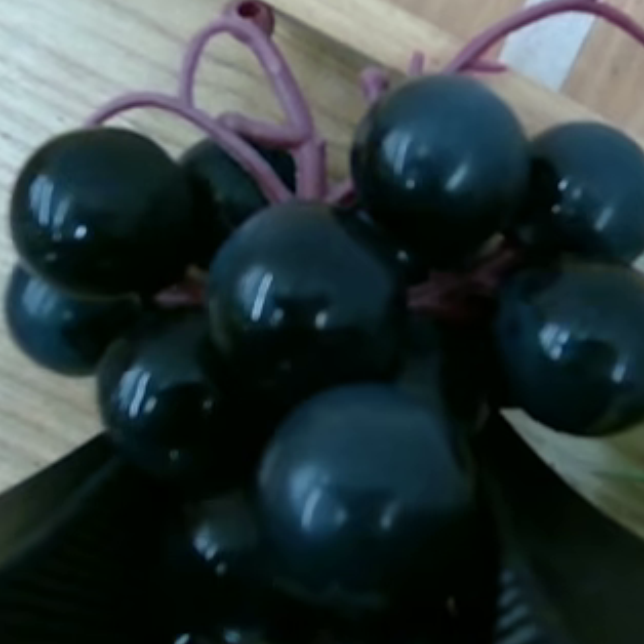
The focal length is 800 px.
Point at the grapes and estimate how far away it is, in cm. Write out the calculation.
Pixel: (343, 308)
Opposite edges: (210, 325), (397, 271)
Size in pixels = √((397 - 210)² + (325 - 271)²) = 195 px
Real size ≈ 1.9 cm
Depth = focal length · real size / size in pixels = 800 · 1.9 / 195 = 7.8 cm
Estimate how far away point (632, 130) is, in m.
0.14
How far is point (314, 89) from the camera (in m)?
0.13
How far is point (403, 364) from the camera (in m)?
0.09
